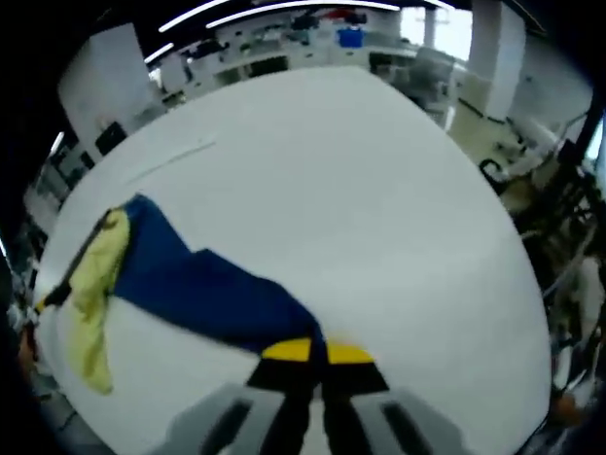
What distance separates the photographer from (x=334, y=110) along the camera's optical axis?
0.351m

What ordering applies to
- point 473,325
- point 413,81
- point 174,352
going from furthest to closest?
point 413,81, point 174,352, point 473,325

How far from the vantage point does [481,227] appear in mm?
151

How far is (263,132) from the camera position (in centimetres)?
33.2

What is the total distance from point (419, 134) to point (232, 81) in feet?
8.503

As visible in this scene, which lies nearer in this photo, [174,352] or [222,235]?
[174,352]

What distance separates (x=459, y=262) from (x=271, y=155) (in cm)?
26.5

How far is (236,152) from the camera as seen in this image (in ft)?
1.011

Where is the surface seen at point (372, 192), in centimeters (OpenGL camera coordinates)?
(7.0, 3.7, -19.8)

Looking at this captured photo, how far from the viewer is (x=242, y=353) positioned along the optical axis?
13.2cm

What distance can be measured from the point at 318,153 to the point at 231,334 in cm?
23.3

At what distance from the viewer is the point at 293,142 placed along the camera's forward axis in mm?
290

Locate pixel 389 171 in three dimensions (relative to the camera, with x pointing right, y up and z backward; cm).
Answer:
(9.9, 6.6, -21.5)

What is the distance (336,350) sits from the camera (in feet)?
0.295

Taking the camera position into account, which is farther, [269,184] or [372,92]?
[372,92]

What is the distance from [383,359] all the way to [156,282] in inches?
8.98

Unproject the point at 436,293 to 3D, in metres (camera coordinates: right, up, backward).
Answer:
(0.106, -0.051, -0.132)

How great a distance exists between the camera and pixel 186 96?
1621mm

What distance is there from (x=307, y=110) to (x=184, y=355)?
435 mm

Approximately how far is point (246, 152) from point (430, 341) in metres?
0.332

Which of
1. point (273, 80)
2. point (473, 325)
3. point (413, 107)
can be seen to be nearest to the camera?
point (473, 325)

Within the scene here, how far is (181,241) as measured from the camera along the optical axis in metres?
0.210

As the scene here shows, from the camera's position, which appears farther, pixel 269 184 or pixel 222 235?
pixel 269 184
